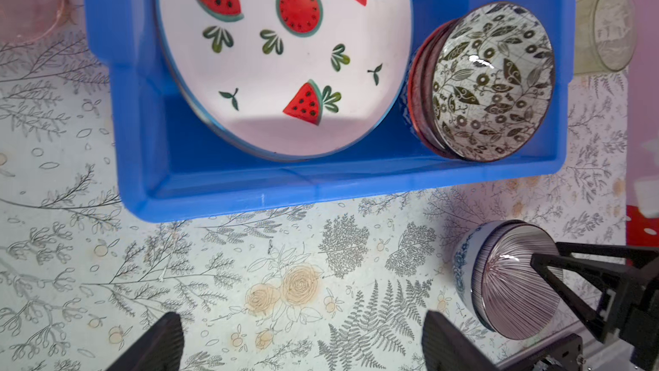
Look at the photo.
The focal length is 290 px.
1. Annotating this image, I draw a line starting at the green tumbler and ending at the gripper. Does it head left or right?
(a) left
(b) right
(a)
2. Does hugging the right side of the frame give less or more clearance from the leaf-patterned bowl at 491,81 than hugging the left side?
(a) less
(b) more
(a)
